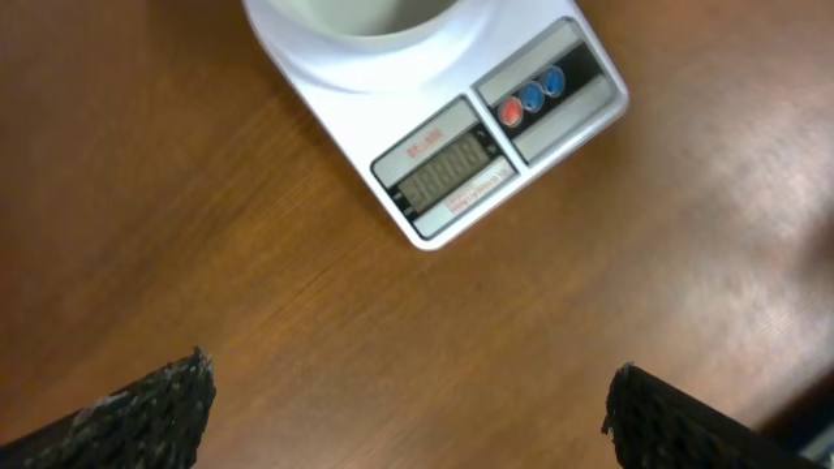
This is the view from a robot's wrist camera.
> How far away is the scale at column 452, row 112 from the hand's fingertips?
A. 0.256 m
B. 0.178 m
B. 0.178 m
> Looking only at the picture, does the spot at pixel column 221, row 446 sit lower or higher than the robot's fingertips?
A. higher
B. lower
B. lower
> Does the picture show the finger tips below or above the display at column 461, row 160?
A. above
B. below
B. below
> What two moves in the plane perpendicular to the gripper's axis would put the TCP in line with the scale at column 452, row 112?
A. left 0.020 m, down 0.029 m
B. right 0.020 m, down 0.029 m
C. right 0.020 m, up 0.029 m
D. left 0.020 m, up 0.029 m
C. right 0.020 m, up 0.029 m
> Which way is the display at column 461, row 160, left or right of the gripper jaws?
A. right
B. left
A. right
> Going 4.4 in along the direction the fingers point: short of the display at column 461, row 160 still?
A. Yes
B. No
A. Yes
